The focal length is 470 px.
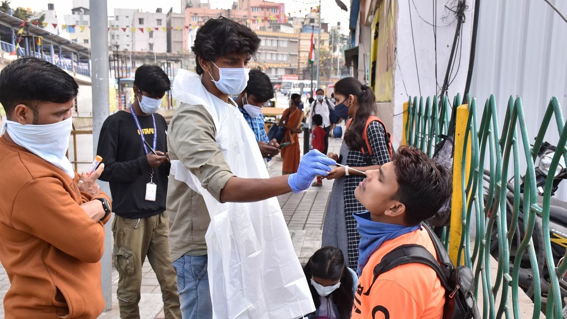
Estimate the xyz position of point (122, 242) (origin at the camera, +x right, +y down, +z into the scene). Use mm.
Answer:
(-1121, 574, 3246)

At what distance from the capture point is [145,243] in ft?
11.0

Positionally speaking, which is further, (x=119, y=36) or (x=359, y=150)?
(x=119, y=36)

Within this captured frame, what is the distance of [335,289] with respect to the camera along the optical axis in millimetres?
3107

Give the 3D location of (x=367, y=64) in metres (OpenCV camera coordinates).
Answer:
(1.88, -2.11, 10.41)

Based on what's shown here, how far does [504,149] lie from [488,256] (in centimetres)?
51

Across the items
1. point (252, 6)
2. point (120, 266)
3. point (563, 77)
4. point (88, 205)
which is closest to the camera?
point (88, 205)

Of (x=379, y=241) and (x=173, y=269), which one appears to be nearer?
(x=379, y=241)

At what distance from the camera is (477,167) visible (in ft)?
7.34

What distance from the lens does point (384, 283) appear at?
151 cm

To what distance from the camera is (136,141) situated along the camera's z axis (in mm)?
3363

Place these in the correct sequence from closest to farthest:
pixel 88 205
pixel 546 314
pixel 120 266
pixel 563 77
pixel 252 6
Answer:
pixel 546 314, pixel 88 205, pixel 120 266, pixel 563 77, pixel 252 6

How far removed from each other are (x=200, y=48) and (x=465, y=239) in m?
1.66

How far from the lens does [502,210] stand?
6.40ft

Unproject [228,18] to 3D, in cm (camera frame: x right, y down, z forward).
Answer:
(-28, -71, 236)

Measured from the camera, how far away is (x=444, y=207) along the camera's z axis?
2477mm

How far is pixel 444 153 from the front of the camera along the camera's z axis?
2859 millimetres

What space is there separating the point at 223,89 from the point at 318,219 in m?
4.77

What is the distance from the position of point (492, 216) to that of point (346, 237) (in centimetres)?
158

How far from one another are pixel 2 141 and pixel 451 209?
87.3 inches

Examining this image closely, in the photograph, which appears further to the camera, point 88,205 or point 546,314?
point 88,205

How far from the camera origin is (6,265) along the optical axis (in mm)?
1836

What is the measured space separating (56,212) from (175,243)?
0.69 metres
